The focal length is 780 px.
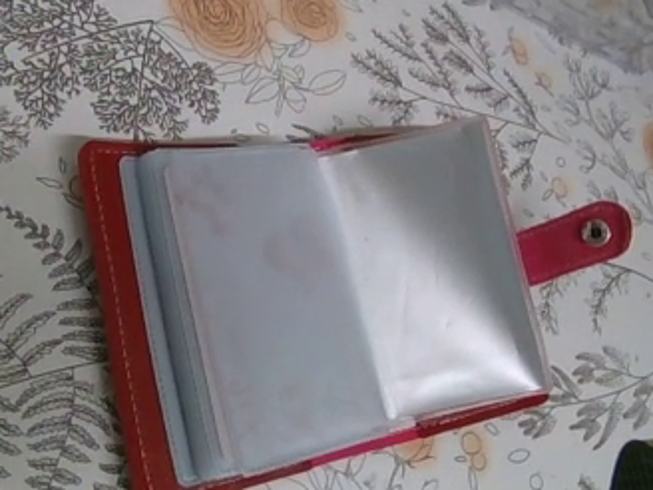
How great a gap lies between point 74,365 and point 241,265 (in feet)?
0.187

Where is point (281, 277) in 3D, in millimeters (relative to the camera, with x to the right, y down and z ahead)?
(-14, 10, 240)

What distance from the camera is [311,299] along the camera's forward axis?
245 mm

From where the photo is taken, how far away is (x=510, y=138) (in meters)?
0.348

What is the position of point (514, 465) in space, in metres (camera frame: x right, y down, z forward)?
(0.065, 0.077, 0.291)

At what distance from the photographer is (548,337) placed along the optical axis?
1.061 feet

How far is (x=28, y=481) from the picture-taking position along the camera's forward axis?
19.0 cm

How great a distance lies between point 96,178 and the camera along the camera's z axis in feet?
0.702

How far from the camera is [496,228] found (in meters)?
0.261

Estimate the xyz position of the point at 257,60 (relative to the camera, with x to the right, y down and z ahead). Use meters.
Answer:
(-0.025, -0.066, 0.275)

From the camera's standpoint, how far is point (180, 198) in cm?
22.5

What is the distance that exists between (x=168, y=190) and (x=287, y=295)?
0.049 meters

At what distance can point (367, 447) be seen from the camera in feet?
0.823

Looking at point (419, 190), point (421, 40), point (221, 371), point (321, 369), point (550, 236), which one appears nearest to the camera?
point (221, 371)

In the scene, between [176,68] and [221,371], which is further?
[176,68]

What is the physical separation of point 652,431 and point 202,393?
214mm

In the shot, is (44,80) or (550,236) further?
(550,236)

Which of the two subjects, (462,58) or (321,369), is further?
(462,58)

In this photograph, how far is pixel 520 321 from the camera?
261 millimetres

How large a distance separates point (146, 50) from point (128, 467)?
0.429 ft

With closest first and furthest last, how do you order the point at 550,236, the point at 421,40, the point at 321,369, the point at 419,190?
the point at 321,369
the point at 419,190
the point at 550,236
the point at 421,40

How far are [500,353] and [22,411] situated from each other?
15.0 cm
